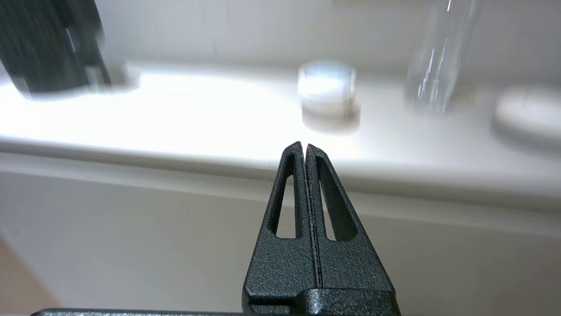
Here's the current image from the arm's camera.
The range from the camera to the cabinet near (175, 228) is 15.3 inches.
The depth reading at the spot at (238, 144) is 14.0 inches.
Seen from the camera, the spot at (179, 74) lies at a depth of 21.8 inches.
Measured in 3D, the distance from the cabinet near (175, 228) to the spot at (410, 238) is 11.7 inches.
